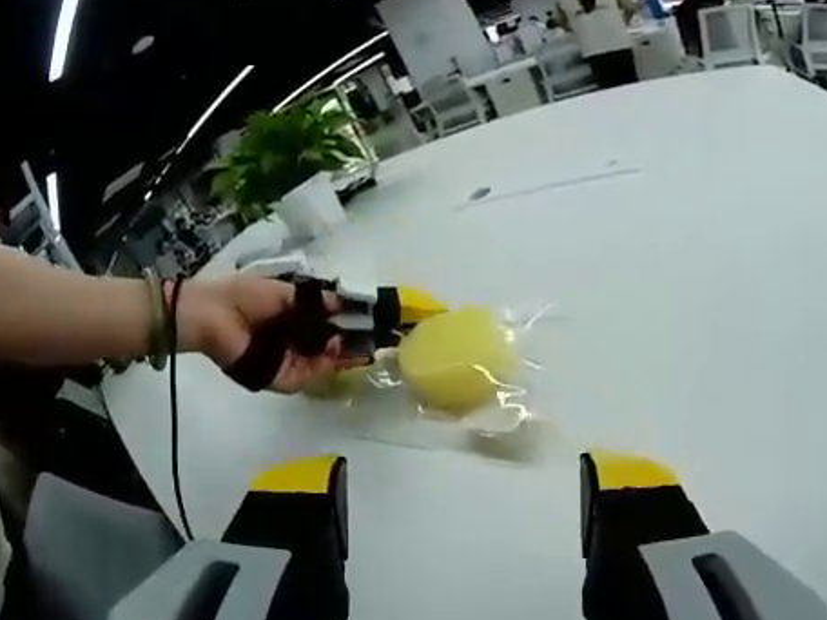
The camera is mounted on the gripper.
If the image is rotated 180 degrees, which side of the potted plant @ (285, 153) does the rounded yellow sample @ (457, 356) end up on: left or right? Left
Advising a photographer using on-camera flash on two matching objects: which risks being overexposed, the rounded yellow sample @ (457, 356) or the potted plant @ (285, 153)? The rounded yellow sample
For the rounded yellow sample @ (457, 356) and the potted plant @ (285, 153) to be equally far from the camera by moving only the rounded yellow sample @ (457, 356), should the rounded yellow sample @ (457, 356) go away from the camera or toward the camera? Away from the camera
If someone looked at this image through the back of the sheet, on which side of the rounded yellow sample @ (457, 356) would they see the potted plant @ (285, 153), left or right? Right
